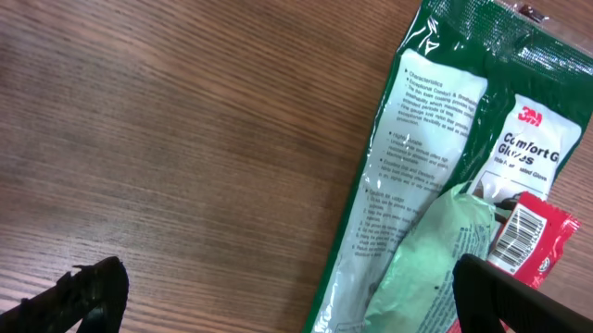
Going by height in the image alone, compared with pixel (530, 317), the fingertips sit higher.
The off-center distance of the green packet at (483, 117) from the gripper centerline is 11 cm to the right.
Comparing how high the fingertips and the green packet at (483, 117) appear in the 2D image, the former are lower.
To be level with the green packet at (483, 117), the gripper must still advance 9 cm.
